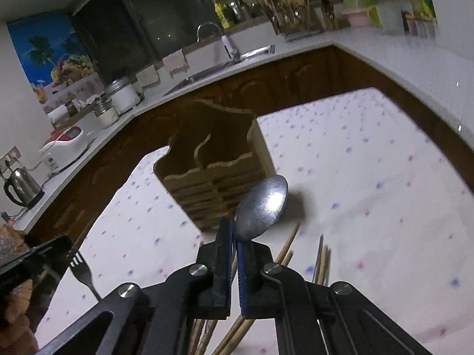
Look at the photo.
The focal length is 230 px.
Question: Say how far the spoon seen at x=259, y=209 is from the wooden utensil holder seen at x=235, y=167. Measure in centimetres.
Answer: 16.7

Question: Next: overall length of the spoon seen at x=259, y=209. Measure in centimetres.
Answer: 3.6

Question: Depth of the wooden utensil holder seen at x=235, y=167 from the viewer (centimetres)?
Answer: 27.6

